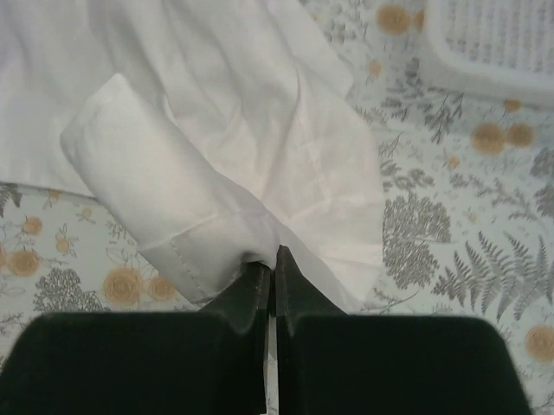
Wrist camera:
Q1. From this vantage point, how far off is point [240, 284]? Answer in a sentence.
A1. The depth is 10.0 centimetres.

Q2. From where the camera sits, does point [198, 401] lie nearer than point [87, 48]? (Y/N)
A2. Y

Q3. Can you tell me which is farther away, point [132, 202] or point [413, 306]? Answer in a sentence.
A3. Point [413, 306], it's more distant.

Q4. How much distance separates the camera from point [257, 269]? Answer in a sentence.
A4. It's about 11.4 centimetres away.

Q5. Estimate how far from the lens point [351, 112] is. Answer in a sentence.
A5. The camera is 38.8 centimetres from point [351, 112].

